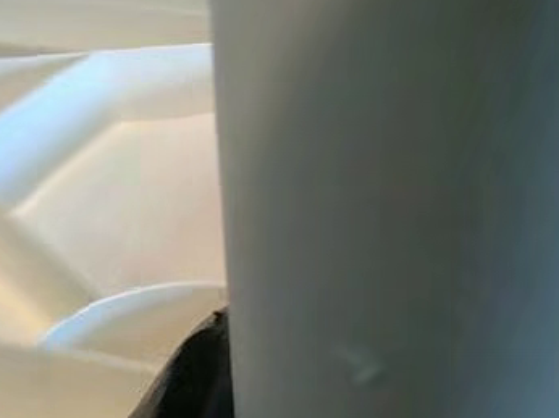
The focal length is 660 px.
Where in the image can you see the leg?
[509, 247]

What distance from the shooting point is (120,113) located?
228mm

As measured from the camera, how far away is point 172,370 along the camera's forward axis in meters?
0.071

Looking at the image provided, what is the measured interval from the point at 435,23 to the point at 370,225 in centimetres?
1.4

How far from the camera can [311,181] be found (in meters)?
0.049

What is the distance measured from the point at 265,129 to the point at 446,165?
0.048 feet

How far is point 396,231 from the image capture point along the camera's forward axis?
0.046 meters

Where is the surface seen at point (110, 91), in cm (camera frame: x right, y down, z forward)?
(-5.6, -3.9, 22.7)

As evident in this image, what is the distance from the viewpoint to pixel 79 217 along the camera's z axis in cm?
17.8

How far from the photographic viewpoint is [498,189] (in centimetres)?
4.2

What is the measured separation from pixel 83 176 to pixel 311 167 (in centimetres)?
16.3

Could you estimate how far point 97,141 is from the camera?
219 mm

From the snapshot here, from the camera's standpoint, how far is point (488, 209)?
1.68 inches

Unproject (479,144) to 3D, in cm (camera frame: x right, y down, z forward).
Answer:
(1.3, -0.4, 4.1)
